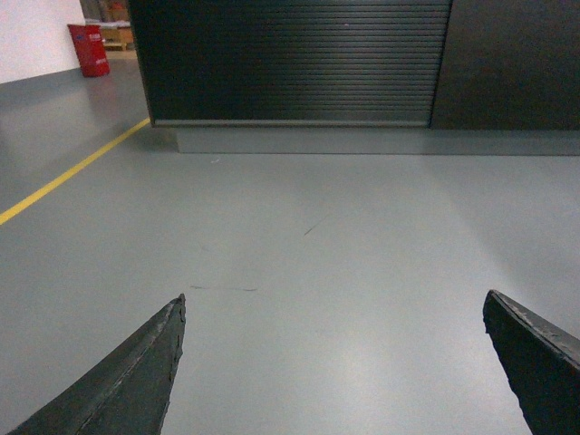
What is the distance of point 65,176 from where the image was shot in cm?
166.6

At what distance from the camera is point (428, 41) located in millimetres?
1499

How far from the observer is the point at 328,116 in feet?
5.50

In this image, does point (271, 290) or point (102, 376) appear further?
point (271, 290)

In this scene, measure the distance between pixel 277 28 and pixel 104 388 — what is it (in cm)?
167.0

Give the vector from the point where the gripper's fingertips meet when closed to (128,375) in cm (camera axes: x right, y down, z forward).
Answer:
(-4.2, 0.7, -2.9)

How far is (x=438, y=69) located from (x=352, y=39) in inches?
15.30

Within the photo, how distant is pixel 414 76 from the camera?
157.3cm

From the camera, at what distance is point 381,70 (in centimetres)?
156.8

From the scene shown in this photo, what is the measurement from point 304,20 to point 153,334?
1.65 metres

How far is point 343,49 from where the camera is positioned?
5.033 ft

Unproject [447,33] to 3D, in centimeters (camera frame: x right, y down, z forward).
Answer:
(61.4, -78.0, 147.6)

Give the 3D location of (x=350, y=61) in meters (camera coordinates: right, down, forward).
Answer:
(0.230, -0.703, 1.555)

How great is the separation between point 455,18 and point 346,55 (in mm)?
444

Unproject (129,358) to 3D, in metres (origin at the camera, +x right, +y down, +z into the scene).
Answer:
(-0.035, 0.028, 0.075)

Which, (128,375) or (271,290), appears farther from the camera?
(271,290)

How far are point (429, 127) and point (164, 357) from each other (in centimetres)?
177.8

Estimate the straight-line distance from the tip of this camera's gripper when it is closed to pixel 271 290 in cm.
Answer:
89.4

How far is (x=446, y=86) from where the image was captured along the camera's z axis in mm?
1573

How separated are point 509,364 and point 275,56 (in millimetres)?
1666

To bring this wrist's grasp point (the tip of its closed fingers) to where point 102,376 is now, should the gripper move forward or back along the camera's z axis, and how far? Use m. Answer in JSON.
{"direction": "back", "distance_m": 0.028}

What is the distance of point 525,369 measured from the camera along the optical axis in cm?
8.1

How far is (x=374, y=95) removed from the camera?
162.1 centimetres
